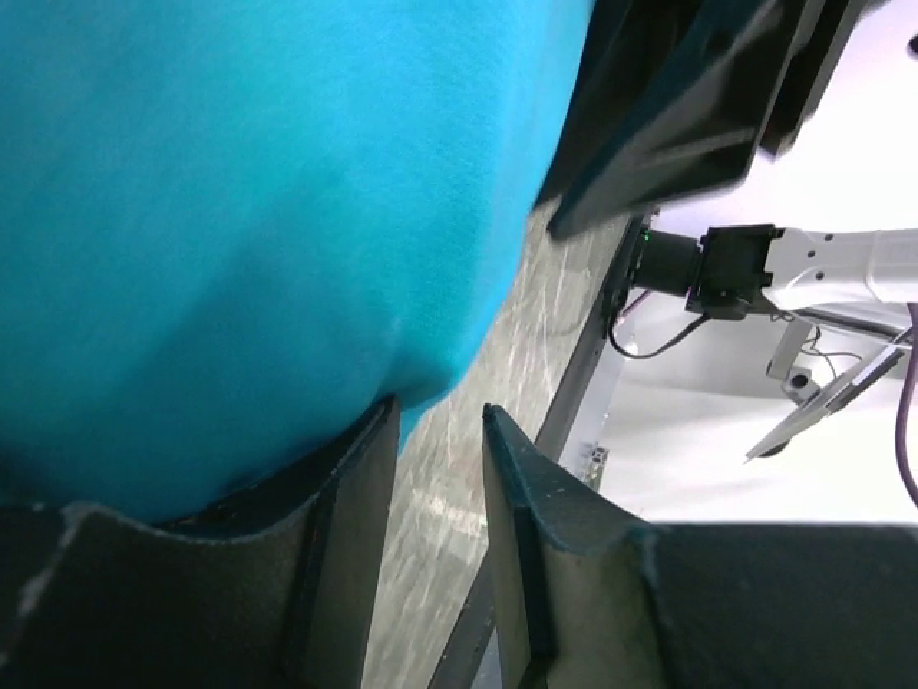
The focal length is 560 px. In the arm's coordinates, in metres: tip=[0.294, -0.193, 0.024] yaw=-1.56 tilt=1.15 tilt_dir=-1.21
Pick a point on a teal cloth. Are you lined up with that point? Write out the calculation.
Teal cloth: at (266, 201)
Where the gripper would land if lowered vertically: (409, 406)
Error right in the image ≈ -0.038 m
Error up in the image ≈ 0.066 m
Image right, in the arm's axes = (cos(yaw), sin(yaw)) = (cos(-1.56), sin(-1.56)) = (0.011, -1.000)
Image up, in the arm's axes = (-sin(yaw), cos(yaw)) = (1.000, 0.011)
Move = error right · image right + error up · image up = -0.038 · (0.011, -1.000) + 0.066 · (1.000, 0.011) = (0.066, 0.039) m
Target = tip + move = (0.294, -0.193) + (0.066, 0.039) = (0.360, -0.154) m
Length of the move = √(0.066² + 0.039²) = 0.077 m
Lined up (within 0.02 m)? 0.077 ≥ 0.02, so no
